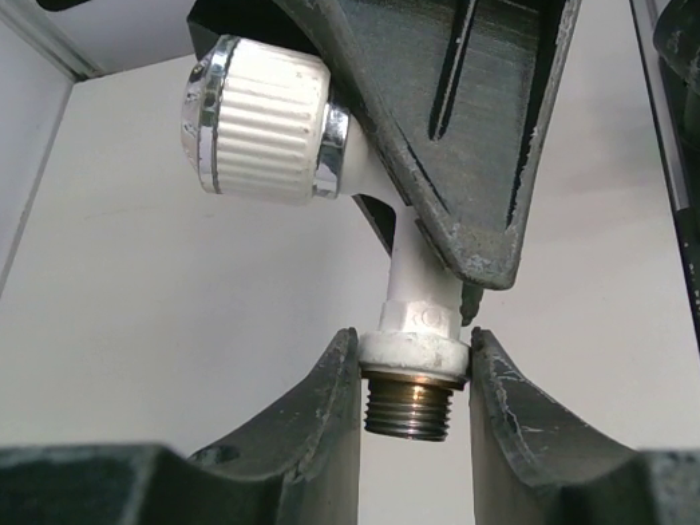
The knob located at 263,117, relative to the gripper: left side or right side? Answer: left
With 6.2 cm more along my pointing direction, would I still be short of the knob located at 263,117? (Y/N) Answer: N
